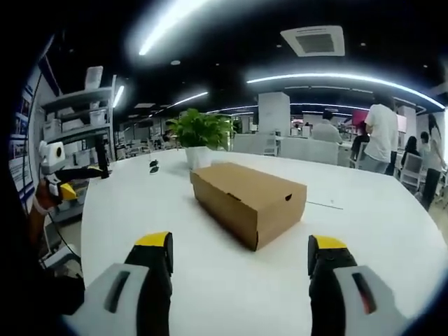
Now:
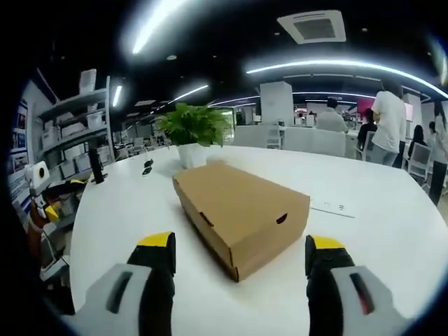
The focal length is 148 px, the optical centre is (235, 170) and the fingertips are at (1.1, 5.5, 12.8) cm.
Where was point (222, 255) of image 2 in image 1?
[244, 225]
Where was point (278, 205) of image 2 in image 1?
[284, 190]
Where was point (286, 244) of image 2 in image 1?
[290, 223]
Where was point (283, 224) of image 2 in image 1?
[289, 202]
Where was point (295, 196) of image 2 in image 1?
[296, 185]
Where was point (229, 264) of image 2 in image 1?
[251, 232]
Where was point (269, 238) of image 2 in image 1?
[280, 212]
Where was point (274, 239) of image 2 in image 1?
[282, 214]
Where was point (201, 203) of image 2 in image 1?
[225, 188]
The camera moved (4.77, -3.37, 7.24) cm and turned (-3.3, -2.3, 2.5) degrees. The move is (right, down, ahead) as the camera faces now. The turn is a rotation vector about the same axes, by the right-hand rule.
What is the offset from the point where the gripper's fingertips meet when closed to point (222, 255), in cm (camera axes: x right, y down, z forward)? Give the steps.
In image 1: (244, 225)
Lens distortion: too large to triangulate
Depth by eye: about 17.2 cm
Right of the camera: about -1.7 cm
Down from the camera: about 11.2 cm
Offset = (right, down, depth) - fingertips = (-1.7, 11.2, 17.2) - (1.1, 5.5, 12.8) = (-2.8, 5.7, 4.4) cm
Between the fingers? no
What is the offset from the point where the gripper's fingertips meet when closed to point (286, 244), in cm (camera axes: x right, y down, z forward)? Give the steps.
In image 1: (290, 223)
Lens distortion: too large to triangulate
Depth by eye: about 21.6 cm
Right of the camera: about 8.7 cm
Down from the camera: about 12.5 cm
Offset = (right, down, depth) - fingertips = (8.7, 12.5, 21.6) - (1.1, 5.5, 12.8) = (7.6, 7.0, 8.8) cm
Between the fingers? no
